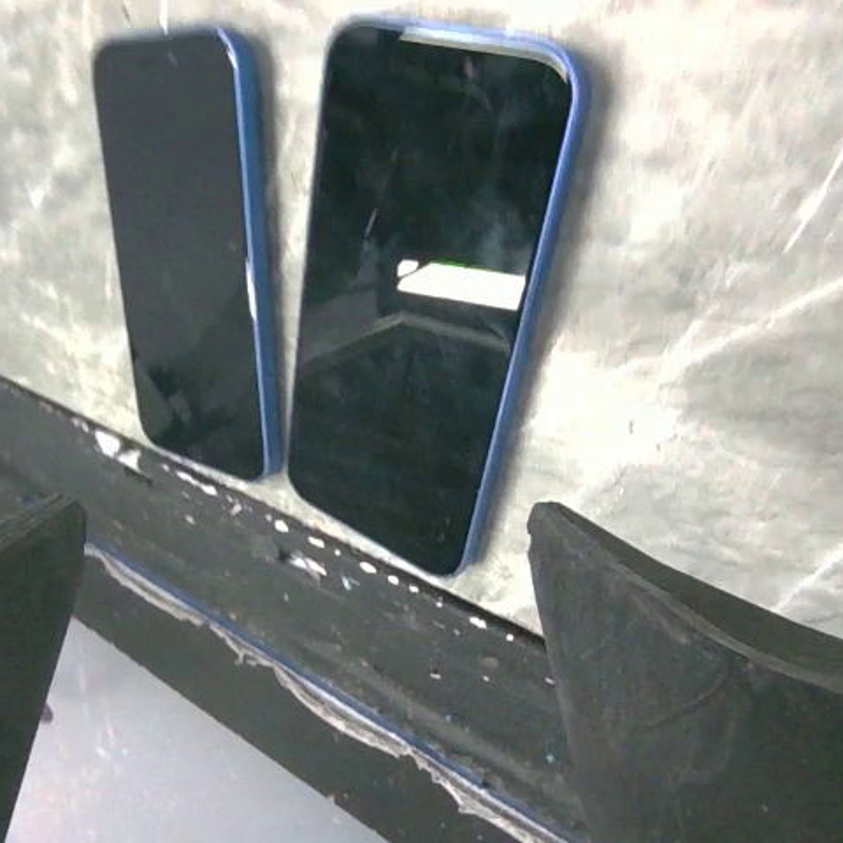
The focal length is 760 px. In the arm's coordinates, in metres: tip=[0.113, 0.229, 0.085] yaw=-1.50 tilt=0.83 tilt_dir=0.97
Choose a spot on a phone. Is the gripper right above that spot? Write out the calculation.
Phone: at (455, 100)
Spot straight below the gripper: (488, 410)
Offset right in the picture ~ -0.014 m
Offset up in the picture ~ 0.075 m
Picture right, in the arm's axes = (cos(yaw), sin(yaw)) = (cos(-1.50), sin(-1.50)) = (0.071, -0.997)
Picture up, in the arm's axes = (-sin(yaw), cos(yaw)) = (0.997, 0.071)
Move = offset right * picture right + offset up * picture up = -0.014 * (0.071, -0.997) + 0.075 * (0.997, 0.071) = (0.074, 0.019) m
Goal = tip + move = (0.113, 0.229) + (0.074, 0.019) = (0.187, 0.248) m
Length of the move = sqrt(0.074**2 + 0.019**2) = 0.076 m
Lined up (within 0.02 m)? 0.076 >= 0.02, so no
